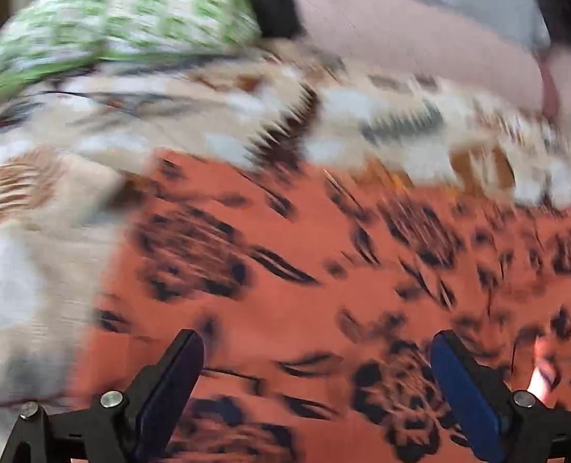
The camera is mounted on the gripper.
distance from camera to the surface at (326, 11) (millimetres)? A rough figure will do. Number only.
512
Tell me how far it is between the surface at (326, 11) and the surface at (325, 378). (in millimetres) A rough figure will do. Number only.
624
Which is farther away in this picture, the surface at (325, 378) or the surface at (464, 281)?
surface at (464, 281)
